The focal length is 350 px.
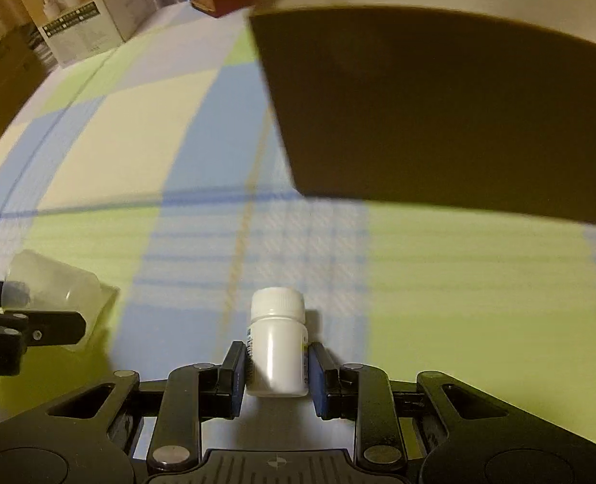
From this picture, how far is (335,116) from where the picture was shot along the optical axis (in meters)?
0.16

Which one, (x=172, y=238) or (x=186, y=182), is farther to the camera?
(x=186, y=182)

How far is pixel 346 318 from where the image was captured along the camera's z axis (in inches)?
7.07

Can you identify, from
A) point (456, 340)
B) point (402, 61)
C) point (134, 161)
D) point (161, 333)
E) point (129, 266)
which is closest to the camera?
point (402, 61)

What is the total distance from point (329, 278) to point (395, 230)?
4.8cm

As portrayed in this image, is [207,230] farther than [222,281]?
Yes

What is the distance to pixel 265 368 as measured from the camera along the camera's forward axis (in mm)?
126

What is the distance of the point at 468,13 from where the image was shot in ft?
0.34

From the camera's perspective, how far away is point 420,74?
0.434 feet

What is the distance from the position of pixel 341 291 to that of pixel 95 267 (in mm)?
169

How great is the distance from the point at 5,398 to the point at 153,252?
16.1cm

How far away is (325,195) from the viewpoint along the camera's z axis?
21.8 centimetres

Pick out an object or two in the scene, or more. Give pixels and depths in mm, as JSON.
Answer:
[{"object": "smooth white bottle", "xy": [278, 345], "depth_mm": 131}]

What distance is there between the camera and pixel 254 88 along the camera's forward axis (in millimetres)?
302

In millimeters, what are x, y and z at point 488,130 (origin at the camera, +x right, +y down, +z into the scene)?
(90, -53, 147)

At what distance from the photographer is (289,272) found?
0.20 m

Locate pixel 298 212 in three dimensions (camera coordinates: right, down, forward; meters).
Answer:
(0.000, -0.018, 0.221)

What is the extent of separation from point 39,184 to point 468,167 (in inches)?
14.61
